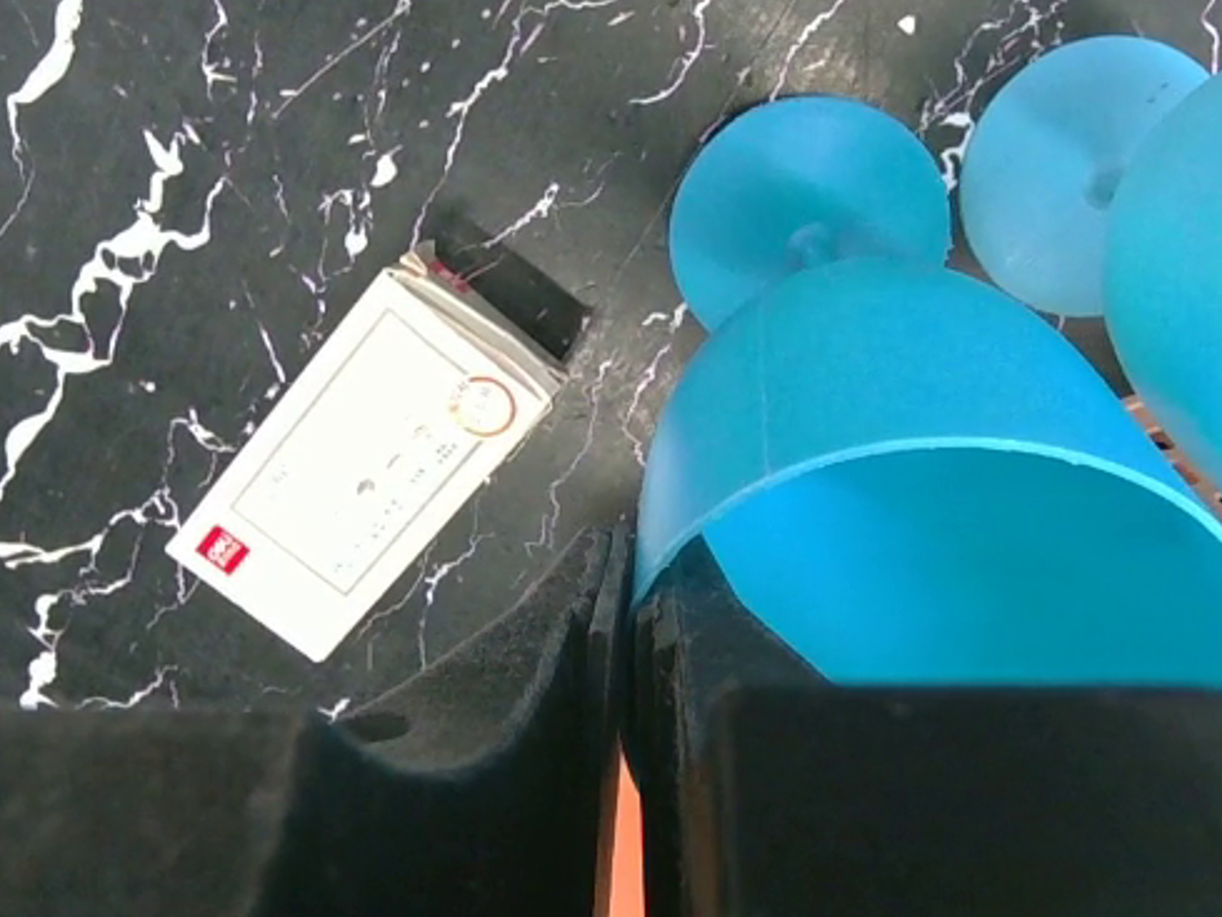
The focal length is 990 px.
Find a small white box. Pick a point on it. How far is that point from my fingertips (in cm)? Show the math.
Where the fingertips would meet: at (633, 542), depth ≈ 14.9 cm
Small white box: at (421, 396), depth ≈ 25.7 cm
Ahead = object depth - fingertip depth = 25.7 - 14.9 = 10.8 cm
Right of the fingertips ≈ -6.1 cm
Down from the fingertips ≈ -2.6 cm
Distance = √(ahead² + right² + down²) = √(10.8² + (-6.1)² + (-2.6)²) = 12.7 cm
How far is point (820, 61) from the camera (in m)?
0.259
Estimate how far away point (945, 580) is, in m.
0.162
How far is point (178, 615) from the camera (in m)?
0.325
